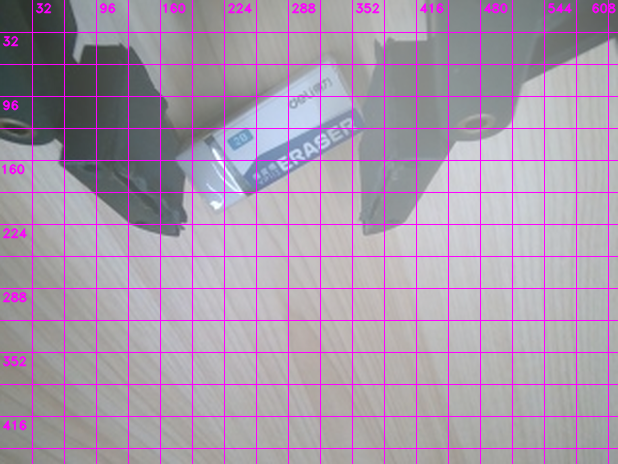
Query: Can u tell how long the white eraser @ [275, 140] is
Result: Approximately 1.6 inches
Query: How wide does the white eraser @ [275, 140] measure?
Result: Approximately 0.7 inches
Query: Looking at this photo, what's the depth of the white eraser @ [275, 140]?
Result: Approximately 3.8 inches
